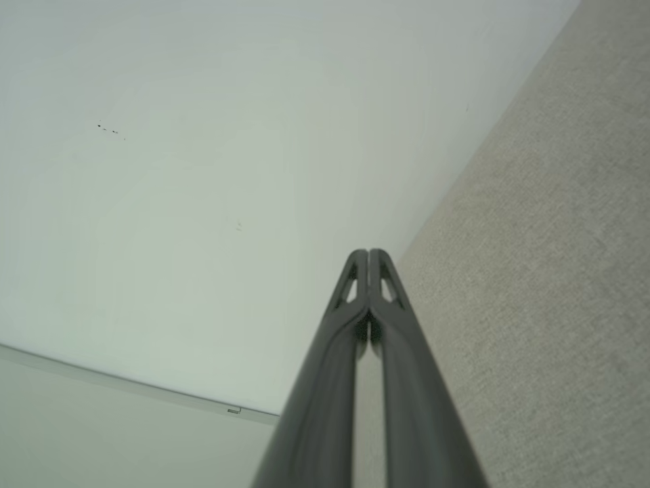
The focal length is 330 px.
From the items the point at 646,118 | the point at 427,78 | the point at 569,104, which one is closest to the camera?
the point at 646,118

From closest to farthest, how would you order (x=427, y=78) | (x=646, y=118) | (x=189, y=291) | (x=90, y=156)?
(x=646, y=118)
(x=427, y=78)
(x=90, y=156)
(x=189, y=291)

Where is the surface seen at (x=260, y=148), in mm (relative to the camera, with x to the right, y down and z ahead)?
(-109, -164, 580)

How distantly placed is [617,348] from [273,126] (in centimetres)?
53.4

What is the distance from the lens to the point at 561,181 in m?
0.20

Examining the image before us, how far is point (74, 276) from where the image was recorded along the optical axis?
77.5 centimetres

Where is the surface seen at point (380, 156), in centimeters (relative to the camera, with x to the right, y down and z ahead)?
(9.6, -15.2, 56.6)

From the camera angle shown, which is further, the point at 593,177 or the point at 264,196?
the point at 264,196

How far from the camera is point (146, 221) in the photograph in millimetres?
680

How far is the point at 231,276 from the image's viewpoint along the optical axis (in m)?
0.74

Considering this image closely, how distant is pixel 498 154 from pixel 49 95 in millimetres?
651

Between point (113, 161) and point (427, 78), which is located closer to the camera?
point (427, 78)

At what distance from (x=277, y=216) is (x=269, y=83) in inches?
9.20

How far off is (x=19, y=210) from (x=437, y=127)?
79.2 centimetres

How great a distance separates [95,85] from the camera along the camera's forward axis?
531mm

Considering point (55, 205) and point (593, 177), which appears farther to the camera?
point (55, 205)

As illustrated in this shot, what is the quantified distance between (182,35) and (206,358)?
732mm

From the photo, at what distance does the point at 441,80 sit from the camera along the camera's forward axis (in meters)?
0.49

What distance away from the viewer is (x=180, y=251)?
0.71 meters

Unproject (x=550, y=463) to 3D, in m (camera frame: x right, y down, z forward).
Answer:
(0.108, 0.106, 0.145)

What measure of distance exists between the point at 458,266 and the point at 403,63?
357 mm

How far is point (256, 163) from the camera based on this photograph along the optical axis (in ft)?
1.96

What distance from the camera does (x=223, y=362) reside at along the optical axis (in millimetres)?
908
